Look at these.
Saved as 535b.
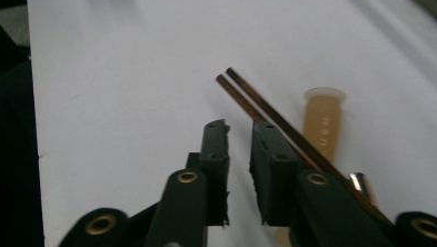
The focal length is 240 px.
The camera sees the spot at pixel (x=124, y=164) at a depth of 5.7 inches.
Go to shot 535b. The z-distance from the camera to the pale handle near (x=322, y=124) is 4.7 inches.
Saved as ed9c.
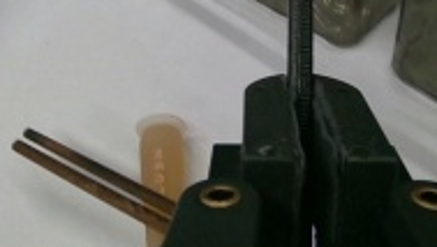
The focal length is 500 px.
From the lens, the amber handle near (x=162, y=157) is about 7.9 inches away.
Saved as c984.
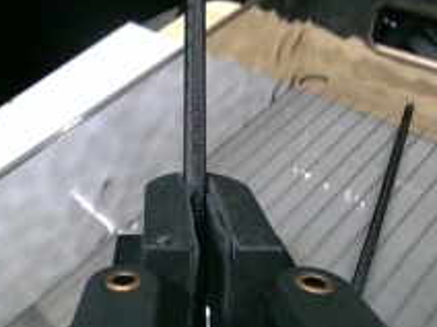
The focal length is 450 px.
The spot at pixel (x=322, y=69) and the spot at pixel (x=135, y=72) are 5.0 inches apart.
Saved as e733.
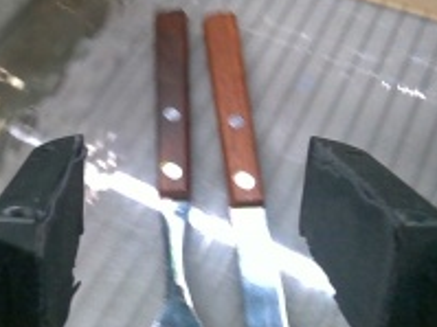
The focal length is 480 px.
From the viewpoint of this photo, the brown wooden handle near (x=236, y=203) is 7.7 inches away.
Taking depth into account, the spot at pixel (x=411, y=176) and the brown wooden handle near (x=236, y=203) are 2.8 inches apart.
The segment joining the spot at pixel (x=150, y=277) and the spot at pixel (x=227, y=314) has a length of 1.2 inches.
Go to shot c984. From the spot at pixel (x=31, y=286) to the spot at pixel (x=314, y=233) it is 5.3 inches.
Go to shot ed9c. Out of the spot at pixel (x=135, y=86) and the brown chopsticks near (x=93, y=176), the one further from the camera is the spot at pixel (x=135, y=86).
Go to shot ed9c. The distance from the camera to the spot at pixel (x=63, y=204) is 8.5 inches.
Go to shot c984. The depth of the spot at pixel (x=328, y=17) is 10.7 inches.
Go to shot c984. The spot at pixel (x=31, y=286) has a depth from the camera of 7.7 inches.
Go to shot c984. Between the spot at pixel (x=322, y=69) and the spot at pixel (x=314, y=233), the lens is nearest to the spot at pixel (x=314, y=233).
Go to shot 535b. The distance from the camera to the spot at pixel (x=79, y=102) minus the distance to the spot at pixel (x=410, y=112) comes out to 1.6 inches.
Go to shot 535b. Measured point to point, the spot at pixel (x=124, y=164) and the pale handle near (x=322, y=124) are 4.5 inches apart.
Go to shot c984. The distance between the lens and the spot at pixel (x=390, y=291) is 7.9 inches.
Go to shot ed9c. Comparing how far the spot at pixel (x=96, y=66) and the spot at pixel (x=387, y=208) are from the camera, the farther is the spot at pixel (x=96, y=66).
